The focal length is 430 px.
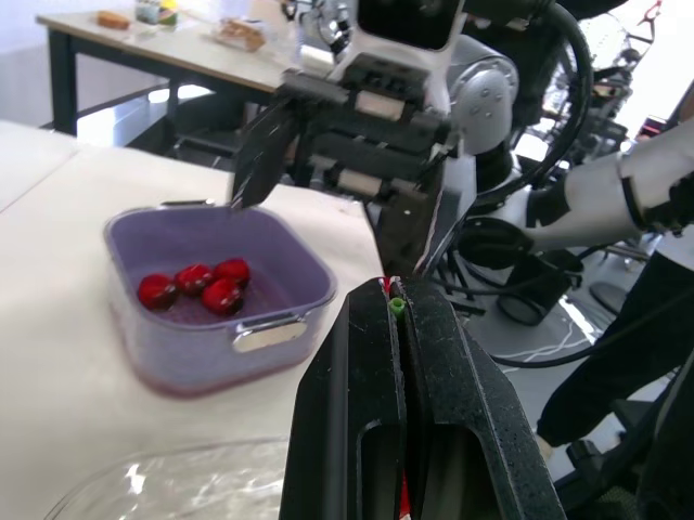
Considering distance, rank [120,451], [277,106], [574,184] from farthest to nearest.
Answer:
[574,184] → [120,451] → [277,106]

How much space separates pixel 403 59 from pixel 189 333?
0.19m

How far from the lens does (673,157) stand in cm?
26.6

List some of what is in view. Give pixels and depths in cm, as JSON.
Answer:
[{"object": "purple colander", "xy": [206, 352], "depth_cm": 27.1}]

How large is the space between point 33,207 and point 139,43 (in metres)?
0.79

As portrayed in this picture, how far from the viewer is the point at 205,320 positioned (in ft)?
1.09

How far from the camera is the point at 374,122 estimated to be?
170mm

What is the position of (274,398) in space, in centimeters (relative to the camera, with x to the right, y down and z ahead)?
(-5.4, 10.0, 30.6)

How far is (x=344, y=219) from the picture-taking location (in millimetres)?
578

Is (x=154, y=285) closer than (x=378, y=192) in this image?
No

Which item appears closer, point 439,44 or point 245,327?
point 439,44

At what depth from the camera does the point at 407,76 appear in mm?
169

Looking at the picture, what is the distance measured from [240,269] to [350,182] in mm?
215

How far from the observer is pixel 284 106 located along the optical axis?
162 mm

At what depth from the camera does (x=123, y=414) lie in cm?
26.4

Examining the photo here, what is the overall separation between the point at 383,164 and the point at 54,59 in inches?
44.88

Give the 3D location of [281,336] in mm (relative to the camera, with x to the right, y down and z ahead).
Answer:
(-48, 55, 303)

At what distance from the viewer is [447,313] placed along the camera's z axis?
0.249ft
